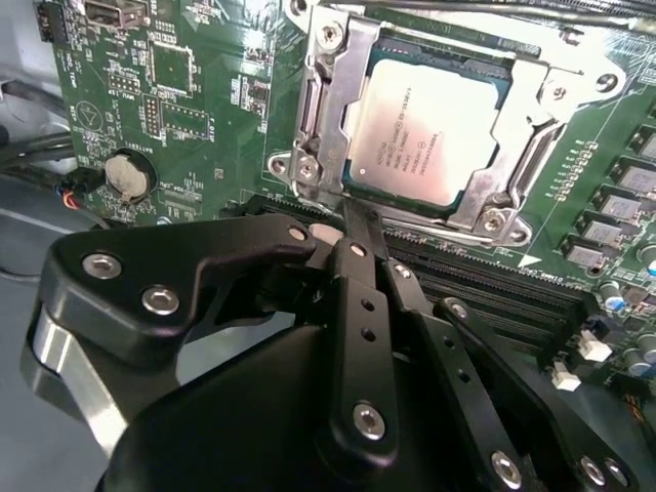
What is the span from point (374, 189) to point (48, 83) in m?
0.160

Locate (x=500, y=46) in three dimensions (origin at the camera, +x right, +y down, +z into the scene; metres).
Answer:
(0.051, -0.057, 0.117)

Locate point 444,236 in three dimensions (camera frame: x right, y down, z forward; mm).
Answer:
(46, -3, 159)

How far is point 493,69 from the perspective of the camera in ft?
0.389

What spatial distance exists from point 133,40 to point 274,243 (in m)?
0.104

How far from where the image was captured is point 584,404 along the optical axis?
0.580 feet

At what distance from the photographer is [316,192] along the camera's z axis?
157 millimetres

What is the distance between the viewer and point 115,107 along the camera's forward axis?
0.540 feet

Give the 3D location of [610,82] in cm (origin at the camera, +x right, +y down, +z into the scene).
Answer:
(8.3, -4.7, 11.7)

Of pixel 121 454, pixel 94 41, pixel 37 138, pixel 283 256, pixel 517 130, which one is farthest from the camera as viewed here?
pixel 37 138

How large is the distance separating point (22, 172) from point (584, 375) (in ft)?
0.954

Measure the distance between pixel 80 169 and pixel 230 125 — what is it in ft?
0.267

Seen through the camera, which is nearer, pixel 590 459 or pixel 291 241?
pixel 590 459

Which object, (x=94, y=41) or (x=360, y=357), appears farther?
(x=94, y=41)

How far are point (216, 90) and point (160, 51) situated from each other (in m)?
0.024

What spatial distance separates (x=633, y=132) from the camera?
0.124 meters

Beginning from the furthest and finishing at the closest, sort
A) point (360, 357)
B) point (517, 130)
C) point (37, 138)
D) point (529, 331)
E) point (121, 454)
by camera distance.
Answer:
point (37, 138)
point (529, 331)
point (517, 130)
point (360, 357)
point (121, 454)

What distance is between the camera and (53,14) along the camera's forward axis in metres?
0.147

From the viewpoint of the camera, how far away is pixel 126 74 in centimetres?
15.5

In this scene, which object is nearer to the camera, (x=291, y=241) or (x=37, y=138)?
(x=291, y=241)

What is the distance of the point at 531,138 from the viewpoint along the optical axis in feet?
0.416

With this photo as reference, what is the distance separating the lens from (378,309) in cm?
9.3

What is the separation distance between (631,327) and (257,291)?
15.4cm
